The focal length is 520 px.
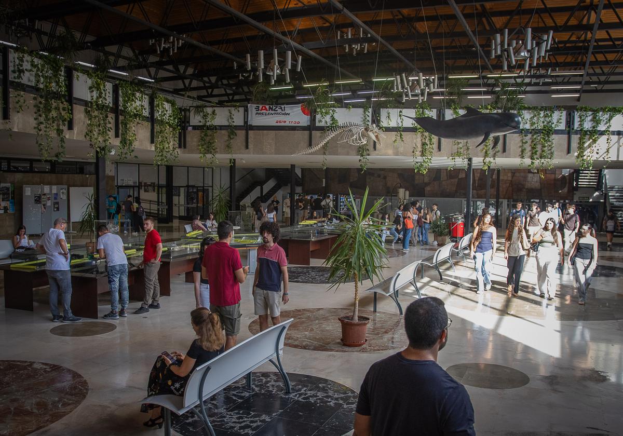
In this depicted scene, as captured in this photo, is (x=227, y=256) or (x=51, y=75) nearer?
(x=227, y=256)

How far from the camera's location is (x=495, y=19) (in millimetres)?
17922

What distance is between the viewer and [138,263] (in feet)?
29.7

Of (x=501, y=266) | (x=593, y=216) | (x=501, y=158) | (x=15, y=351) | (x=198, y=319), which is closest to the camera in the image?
(x=198, y=319)

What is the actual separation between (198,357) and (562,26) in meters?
16.3

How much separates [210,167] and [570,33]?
57.2ft

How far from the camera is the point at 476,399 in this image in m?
5.02

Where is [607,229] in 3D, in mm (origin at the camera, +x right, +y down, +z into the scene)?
(10734, 405, 19016)

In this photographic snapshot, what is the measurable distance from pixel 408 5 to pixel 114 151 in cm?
844

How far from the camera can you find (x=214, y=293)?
5430 millimetres

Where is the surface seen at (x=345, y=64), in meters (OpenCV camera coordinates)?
(1.46, -6.60, 22.47)

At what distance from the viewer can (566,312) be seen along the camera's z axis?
28.7ft

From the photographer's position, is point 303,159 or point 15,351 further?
point 303,159

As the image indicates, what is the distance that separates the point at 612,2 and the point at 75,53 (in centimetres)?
1502

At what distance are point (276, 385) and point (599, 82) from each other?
23158 mm

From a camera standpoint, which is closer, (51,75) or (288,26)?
(51,75)

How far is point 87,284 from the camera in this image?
26.7 feet

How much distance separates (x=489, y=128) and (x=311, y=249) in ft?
27.2

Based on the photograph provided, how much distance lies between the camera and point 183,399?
12.6ft

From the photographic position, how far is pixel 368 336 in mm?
7148

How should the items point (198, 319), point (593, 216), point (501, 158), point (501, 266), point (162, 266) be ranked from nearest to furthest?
point (198, 319) < point (162, 266) < point (501, 266) < point (501, 158) < point (593, 216)

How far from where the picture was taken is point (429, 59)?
854 inches

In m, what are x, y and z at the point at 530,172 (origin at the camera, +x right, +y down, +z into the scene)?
(12.47, -2.59, 29.84)
